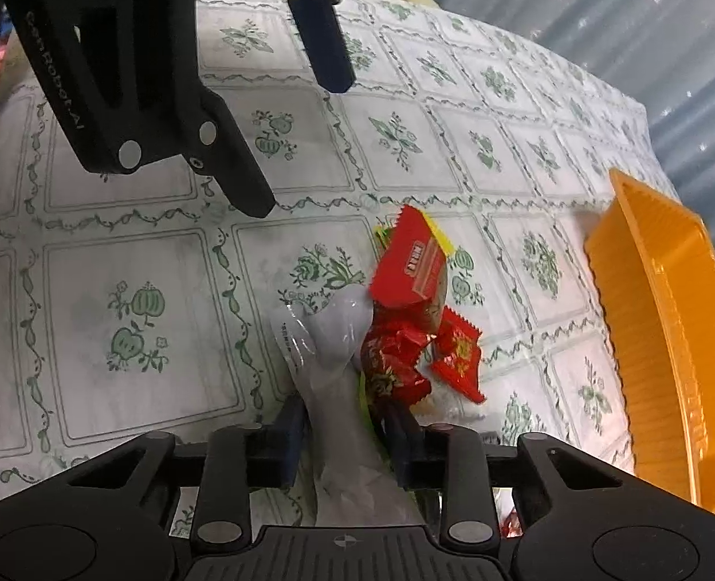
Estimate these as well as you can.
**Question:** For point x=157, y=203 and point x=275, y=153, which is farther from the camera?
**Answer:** point x=275, y=153

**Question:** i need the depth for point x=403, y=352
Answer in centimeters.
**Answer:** 15.5

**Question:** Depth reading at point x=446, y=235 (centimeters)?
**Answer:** 24.6

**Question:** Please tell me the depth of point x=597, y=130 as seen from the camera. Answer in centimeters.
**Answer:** 47.0

